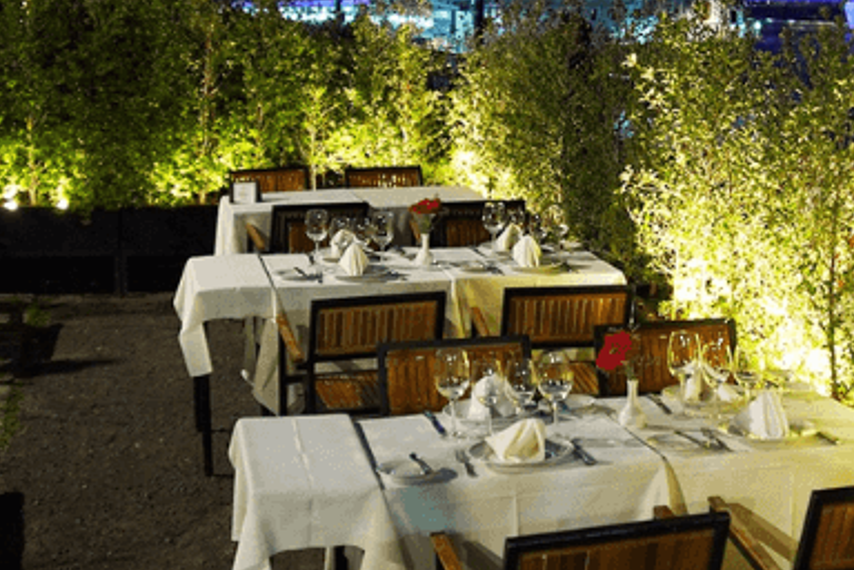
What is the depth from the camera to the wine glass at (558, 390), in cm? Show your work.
Edge pixels: (555, 350), (555, 421)
Actual size parallel to the image plane ~ 19.1 cm
Apparent size = 421 - 350 = 71 px
Focal length ~ 1520 px
Depth = focal length * actual size / apparent size = 1520 * 19.1 / 71 = 408.9 cm
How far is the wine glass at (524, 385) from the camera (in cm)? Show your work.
Edge pixels: (516, 360), (534, 413)
Actual size parallel to the image plane ~ 15.3 cm
Apparent size = sqrt((534 - 516)**2 + (413 - 360)**2) = 56 px
Depth = focal length * actual size / apparent size = 1520 * 15.3 / 56 = 415.3 cm
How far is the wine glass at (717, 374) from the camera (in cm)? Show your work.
Edge pixels: (713, 335), (721, 406)
Actual size parallel to the image plane ~ 20.7 cm
Apparent size = sqrt((721 - 713)**2 + (406 - 335)**2) = 71 px
Depth = focal length * actual size / apparent size = 1520 * 20.7 / 71 = 443.2 cm
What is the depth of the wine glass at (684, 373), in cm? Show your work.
Edge pixels: (683, 331), (688, 407)
Actual size parallel to the image plane ~ 25.3 cm
Apparent size = sqrt((688 - 683)**2 + (407 - 331)**2) = 76 px
Depth = focal length * actual size / apparent size = 1520 * 25.3 / 76 = 506.0 cm
